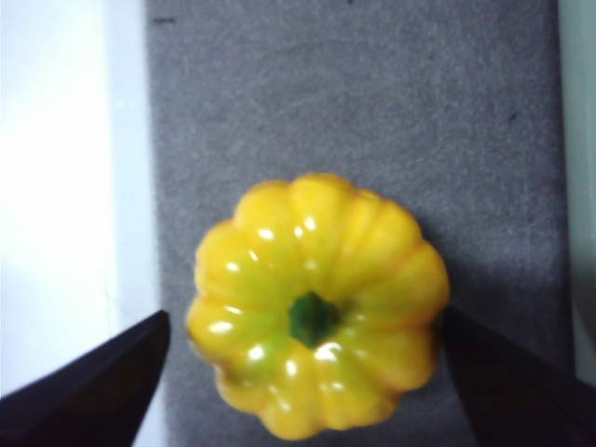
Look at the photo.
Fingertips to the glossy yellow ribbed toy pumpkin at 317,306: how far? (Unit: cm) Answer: 1.9 cm from the fingertips.
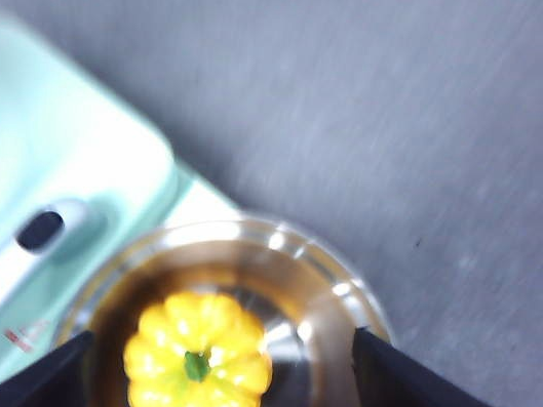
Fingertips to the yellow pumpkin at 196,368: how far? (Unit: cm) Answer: 11.4 cm from the fingertips.
